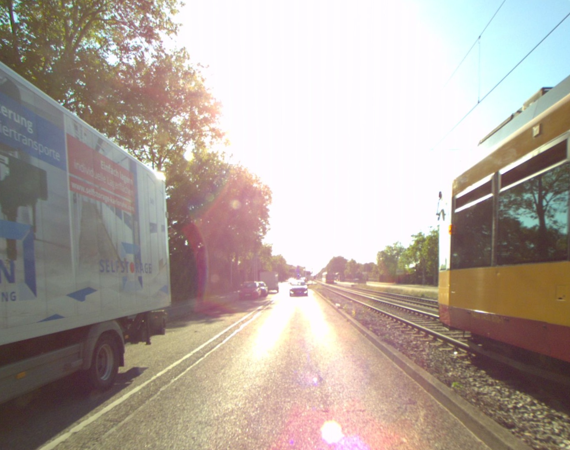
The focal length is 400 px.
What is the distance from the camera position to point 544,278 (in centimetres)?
420

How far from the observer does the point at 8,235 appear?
4043 mm

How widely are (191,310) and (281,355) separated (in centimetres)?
1375

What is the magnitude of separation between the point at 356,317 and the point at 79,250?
11341 millimetres

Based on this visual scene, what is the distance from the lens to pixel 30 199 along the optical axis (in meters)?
4.40

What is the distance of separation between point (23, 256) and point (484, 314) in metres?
5.79

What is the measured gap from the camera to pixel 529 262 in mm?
5034

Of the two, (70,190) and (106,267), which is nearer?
(70,190)

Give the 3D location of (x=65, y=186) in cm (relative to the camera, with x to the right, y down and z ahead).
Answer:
(-267, -43, 510)

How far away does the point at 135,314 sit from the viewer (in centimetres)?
669

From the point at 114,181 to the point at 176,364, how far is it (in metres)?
3.79

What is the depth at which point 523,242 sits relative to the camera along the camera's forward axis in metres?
5.08

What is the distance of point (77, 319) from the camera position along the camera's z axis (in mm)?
5021

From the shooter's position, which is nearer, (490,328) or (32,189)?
(32,189)

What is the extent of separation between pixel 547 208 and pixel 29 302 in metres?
8.89

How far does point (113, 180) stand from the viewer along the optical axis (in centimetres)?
650

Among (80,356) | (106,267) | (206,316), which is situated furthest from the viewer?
(206,316)

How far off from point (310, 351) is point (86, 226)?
17.5 ft

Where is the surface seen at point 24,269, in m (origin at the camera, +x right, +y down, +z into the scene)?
(-2.68, 0.48, 4.19)

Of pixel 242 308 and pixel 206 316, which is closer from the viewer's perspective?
pixel 206 316

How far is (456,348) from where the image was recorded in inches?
309

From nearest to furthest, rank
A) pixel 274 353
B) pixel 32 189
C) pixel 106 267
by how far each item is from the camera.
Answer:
pixel 32 189
pixel 106 267
pixel 274 353

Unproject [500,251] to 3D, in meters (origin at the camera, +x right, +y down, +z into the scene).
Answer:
(2.90, 0.37, 5.23)
